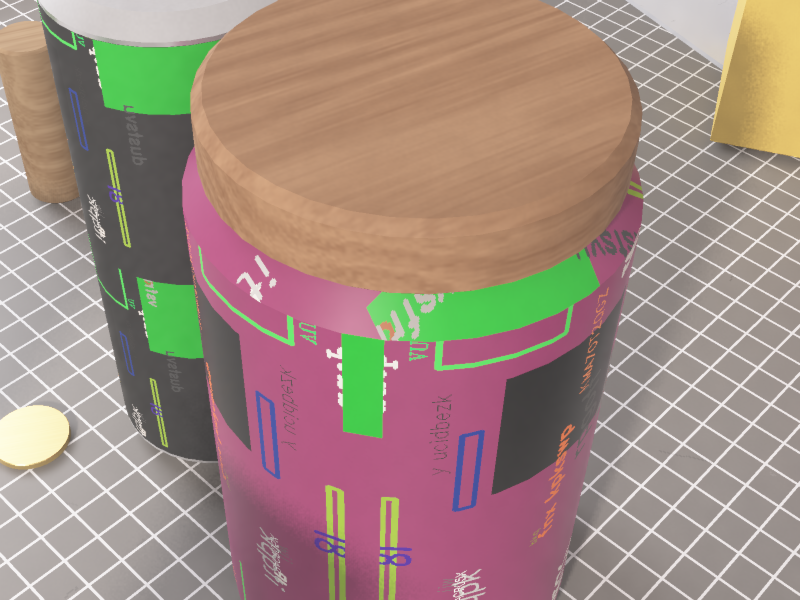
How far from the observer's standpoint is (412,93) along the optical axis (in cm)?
18.6

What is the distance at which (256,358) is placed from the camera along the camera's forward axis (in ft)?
0.624

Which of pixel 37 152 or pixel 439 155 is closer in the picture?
pixel 439 155

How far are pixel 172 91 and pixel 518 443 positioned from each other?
94mm

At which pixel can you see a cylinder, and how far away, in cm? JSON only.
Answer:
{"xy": [36, 112], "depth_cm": 35.4}

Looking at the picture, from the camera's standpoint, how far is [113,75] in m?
0.219

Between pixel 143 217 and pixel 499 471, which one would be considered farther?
pixel 143 217

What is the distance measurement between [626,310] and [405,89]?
0.594ft

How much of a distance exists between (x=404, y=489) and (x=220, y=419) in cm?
4.2

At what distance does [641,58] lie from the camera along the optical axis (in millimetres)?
453

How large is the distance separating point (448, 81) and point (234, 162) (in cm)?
4.0

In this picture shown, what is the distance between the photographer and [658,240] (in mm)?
374

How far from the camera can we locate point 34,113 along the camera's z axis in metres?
0.354

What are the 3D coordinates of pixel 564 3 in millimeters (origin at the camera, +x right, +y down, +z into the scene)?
(69, -125, 483)

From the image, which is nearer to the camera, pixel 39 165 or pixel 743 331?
pixel 743 331

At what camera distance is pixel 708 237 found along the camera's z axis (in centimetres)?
37.6

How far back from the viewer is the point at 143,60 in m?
0.215

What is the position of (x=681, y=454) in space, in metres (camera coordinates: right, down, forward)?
(0.076, 0.042, 0.311)
